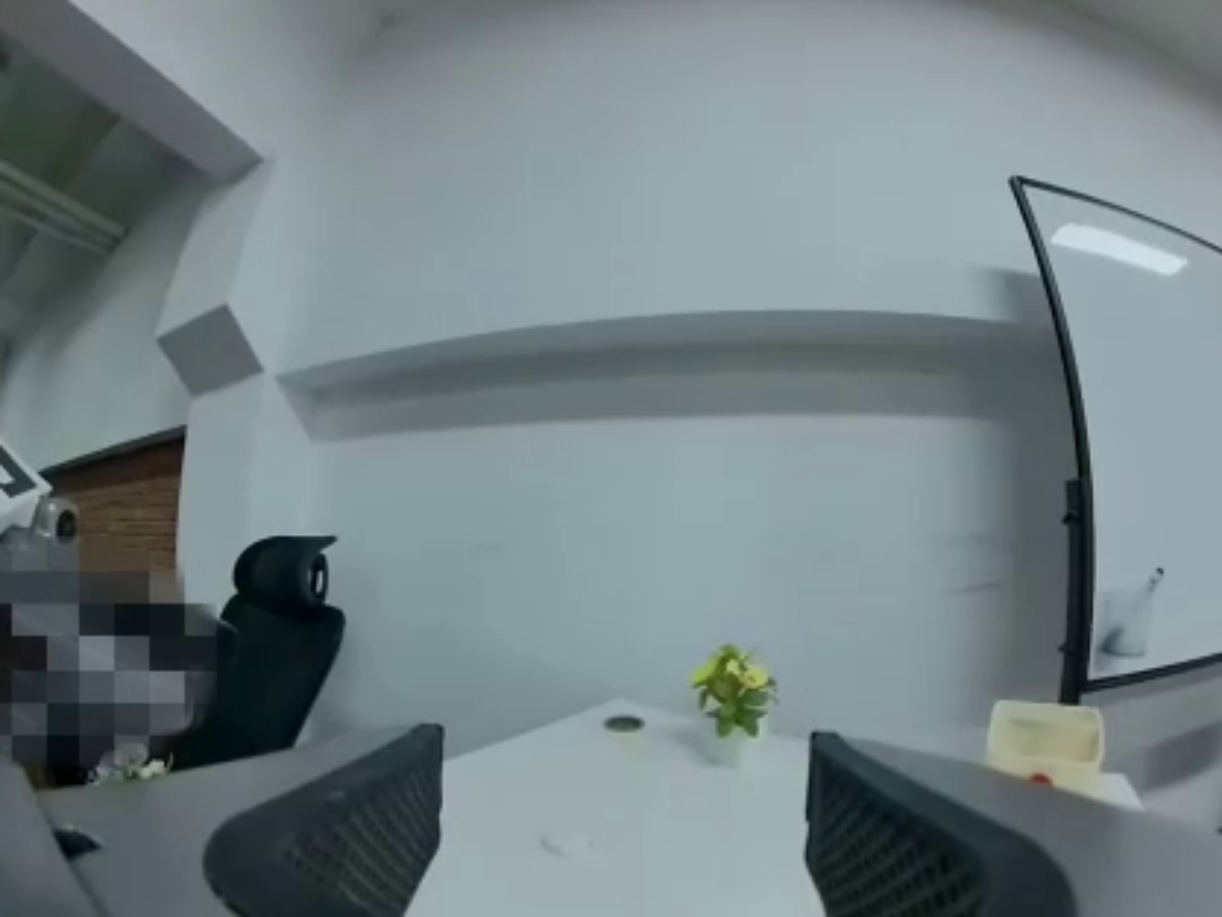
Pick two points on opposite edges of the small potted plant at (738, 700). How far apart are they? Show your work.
Actual size: about 12.6 cm
Edges: (724, 649), (750, 742)
Size in pixels = sqrt((750 - 724)^2 + (742 - 649)^2) = 97 px
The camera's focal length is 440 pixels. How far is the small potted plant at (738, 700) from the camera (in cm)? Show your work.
Distance = focal length * actual size / size in pixels = 440 * 12.6 / 97 = 57.2 cm
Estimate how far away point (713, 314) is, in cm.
78.5
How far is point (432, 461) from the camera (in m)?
1.008
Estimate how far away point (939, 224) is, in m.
0.709
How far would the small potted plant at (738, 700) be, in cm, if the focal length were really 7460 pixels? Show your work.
Distance = focal length * actual size / size in pixels = 7460 * 12.6 / 97 = 969.0 cm
